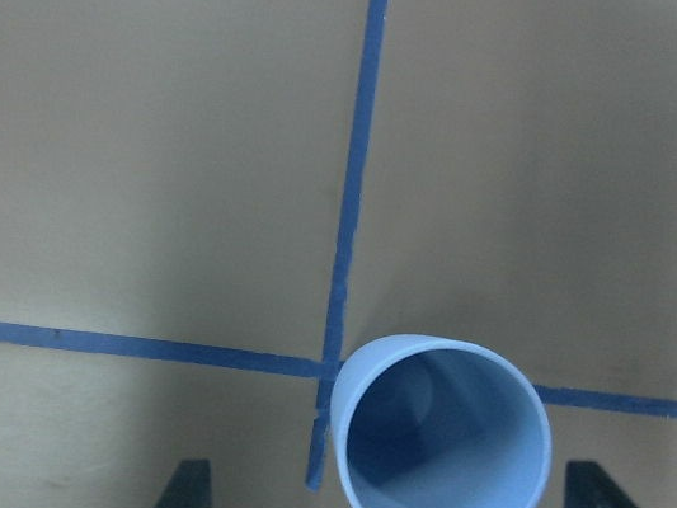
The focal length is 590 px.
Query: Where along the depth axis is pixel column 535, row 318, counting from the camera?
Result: Roughly 33.1 cm
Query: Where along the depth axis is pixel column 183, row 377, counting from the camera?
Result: Roughly 30.8 cm
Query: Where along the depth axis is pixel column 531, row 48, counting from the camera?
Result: Roughly 33.4 cm
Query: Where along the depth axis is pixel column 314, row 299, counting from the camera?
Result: Roughly 31.7 cm
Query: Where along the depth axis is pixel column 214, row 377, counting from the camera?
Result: Roughly 31.0 cm
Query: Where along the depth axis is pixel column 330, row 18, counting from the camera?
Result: Roughly 32.2 cm
